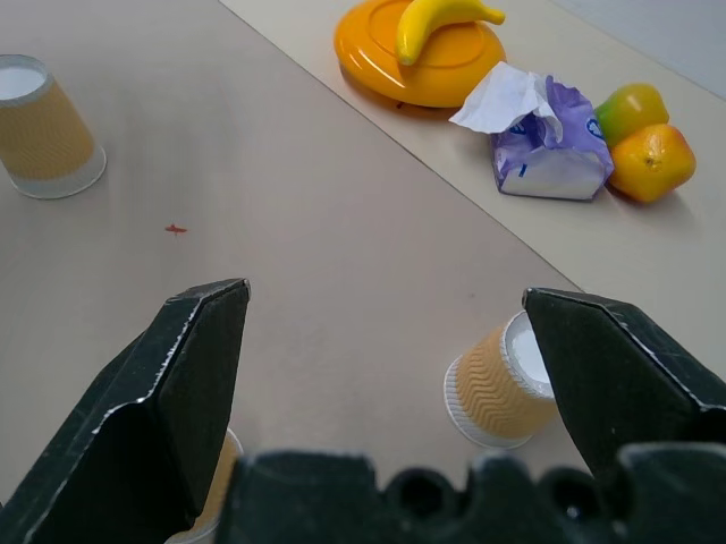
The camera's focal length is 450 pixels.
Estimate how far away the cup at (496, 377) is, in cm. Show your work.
True size ≈ 5.9 cm
Edges: (474, 347), (536, 430)
Size in pixels = √((536 - 474)² + (430 - 347)²) = 104 px
Depth = focal length · true size / size in pixels = 450 · 5.9 / 104 = 25.5 cm
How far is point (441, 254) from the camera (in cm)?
38.1
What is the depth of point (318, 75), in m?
0.501
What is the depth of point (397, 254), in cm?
37.5
